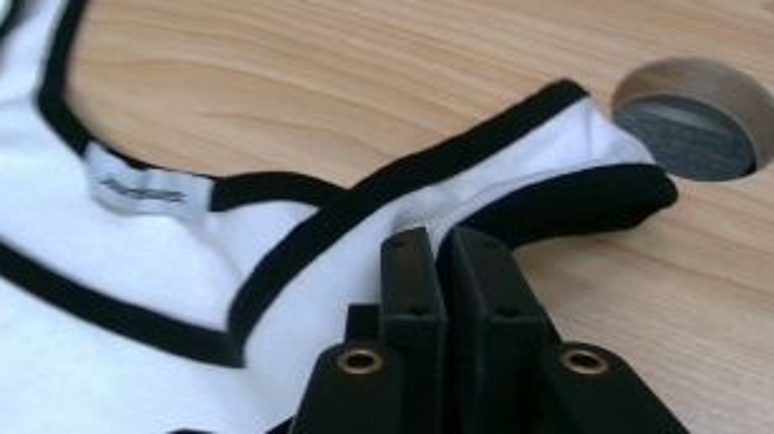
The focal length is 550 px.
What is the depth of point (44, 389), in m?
0.146
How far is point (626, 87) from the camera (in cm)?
18.1
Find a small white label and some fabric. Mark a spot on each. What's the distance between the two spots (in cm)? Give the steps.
Small white label: at (155, 190), depth ≈ 17.5 cm
Fabric: at (86, 283), depth ≈ 16.1 cm
Difference across the image ≈ 3.2 cm
Depth difference = 17.5 − 16.1 = 1.4 cm
Distance = √(difference across the image² + depth difference²) = √(3.2² + 1.4²) = 3.5 cm
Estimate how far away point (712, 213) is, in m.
0.152
